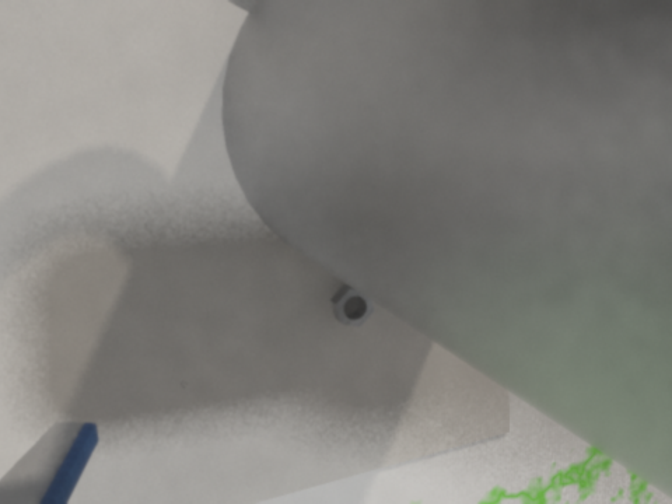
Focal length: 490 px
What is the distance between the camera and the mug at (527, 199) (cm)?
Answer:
About 2.3 cm
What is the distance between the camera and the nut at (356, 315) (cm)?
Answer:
About 13.3 cm
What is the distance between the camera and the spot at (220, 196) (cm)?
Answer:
About 11.8 cm
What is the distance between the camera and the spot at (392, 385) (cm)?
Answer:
About 14.3 cm
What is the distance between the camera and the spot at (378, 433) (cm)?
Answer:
About 14.4 cm
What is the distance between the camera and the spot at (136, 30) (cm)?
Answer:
About 10.6 cm
